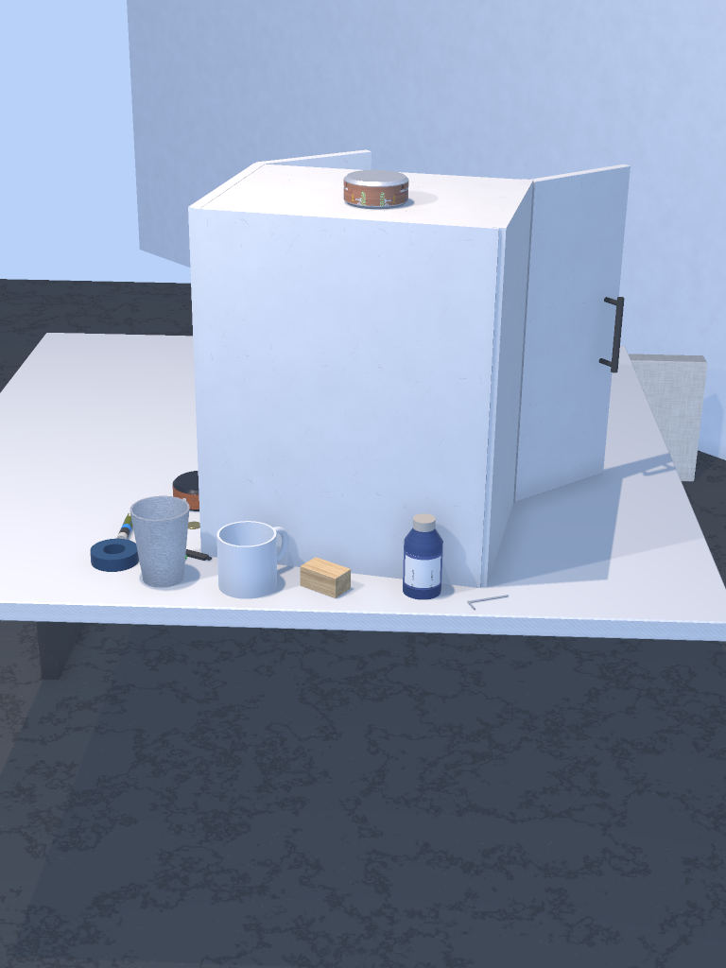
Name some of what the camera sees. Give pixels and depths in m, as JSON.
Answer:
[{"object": "mug", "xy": [249, 559], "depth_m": 1.899}, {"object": "block", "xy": [325, 578], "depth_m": 1.925}]

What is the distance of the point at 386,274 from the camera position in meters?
1.81

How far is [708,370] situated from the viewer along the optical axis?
4.66m

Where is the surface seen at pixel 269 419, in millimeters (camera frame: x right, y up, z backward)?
(-126, 88, -1929)

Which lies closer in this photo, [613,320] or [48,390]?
[613,320]

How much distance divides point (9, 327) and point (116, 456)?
3738mm

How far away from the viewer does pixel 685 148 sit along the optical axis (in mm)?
4504

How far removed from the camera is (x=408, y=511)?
193.8 cm

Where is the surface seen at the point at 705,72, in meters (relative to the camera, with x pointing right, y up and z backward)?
(1.053, 1.265, -4.376)

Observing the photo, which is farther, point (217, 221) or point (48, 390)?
point (48, 390)

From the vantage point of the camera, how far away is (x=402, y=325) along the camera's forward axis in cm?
183.4

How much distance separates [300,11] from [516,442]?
401.1 cm

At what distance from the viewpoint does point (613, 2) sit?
456.5cm

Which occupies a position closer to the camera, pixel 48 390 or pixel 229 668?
pixel 48 390

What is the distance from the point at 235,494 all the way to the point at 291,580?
0.470 ft

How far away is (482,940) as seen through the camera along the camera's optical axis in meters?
2.62

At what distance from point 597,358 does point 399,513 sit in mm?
484

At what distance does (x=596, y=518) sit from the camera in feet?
7.12
